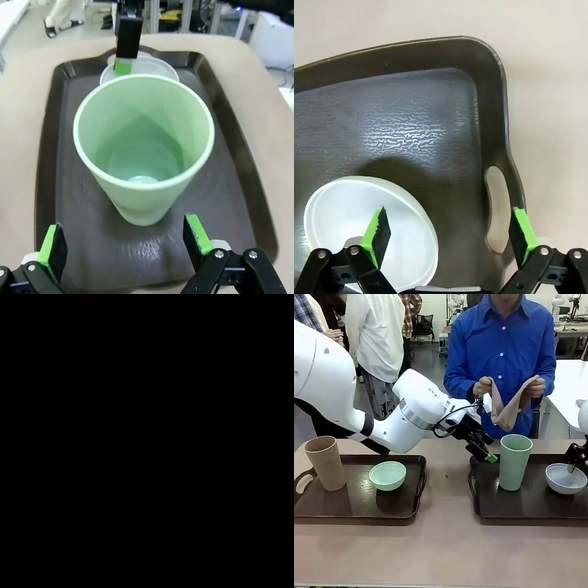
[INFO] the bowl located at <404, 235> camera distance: 18 centimetres.
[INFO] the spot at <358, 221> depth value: 19 centimetres.
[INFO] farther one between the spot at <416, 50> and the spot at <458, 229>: The spot at <458, 229>.
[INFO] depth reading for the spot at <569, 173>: 19 centimetres.
